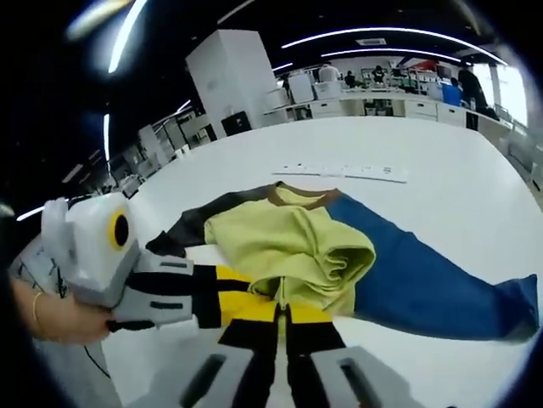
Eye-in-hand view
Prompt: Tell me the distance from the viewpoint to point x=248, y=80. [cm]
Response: 198.2 centimetres.

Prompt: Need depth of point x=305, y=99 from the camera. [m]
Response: 1.815 metres.

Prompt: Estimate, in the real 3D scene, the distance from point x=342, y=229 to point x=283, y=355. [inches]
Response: 5.2 inches.

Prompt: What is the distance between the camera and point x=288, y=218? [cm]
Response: 20.4 centimetres.

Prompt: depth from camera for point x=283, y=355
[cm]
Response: 12.7 centimetres.

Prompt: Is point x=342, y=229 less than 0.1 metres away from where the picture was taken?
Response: No.

